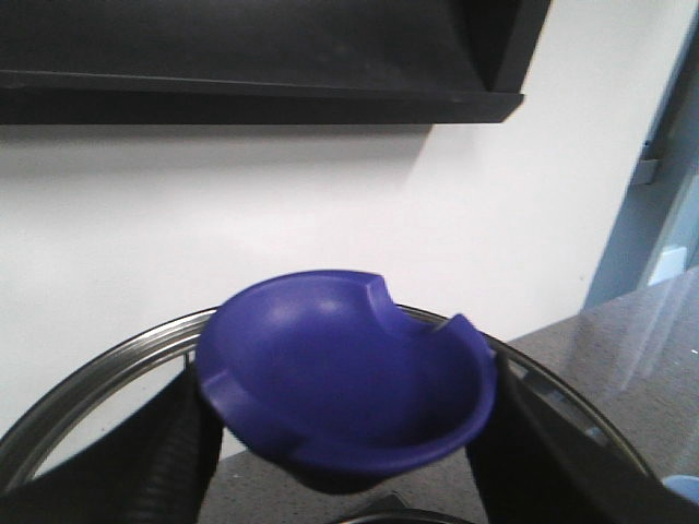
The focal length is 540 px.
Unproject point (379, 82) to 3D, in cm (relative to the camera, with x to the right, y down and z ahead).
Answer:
(1.8, -9.5, 32.3)

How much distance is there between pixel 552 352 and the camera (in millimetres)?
667

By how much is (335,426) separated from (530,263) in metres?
0.577

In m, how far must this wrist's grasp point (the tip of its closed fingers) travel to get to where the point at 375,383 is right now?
0.007

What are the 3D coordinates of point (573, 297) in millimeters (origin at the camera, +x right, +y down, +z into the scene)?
(314, 80, 760)

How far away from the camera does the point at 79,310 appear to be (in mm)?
323

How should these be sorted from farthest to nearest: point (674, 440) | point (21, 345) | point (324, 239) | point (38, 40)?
point (674, 440) > point (324, 239) > point (21, 345) > point (38, 40)

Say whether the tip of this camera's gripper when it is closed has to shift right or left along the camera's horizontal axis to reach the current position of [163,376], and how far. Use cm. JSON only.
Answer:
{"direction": "left", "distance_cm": 3.3}

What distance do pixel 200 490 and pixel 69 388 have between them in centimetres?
6.4

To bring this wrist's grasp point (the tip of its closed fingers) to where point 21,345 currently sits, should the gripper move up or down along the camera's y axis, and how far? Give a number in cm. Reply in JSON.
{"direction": "down", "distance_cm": 2.7}

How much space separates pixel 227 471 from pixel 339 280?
14.33 inches

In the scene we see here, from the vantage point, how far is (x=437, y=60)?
354 millimetres

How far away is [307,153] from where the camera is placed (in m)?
0.385

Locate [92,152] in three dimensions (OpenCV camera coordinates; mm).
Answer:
(-141, -48, 297)

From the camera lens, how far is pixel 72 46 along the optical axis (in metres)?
0.225

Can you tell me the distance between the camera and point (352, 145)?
0.407 metres

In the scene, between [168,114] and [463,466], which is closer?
[168,114]

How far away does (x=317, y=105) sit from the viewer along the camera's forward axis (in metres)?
0.297

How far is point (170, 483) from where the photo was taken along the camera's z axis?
0.097 metres

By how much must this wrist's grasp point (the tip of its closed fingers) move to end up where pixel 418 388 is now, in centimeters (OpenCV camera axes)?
(1.5, -0.1, 0.1)

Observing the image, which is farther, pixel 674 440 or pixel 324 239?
pixel 674 440

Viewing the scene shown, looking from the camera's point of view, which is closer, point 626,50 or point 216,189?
point 216,189

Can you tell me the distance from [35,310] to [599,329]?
2.203 ft

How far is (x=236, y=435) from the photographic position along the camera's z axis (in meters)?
0.096

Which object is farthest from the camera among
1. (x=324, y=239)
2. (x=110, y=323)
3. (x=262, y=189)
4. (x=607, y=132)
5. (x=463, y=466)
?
(x=607, y=132)

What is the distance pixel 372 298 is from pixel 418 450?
46 millimetres

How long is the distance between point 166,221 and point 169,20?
0.129m
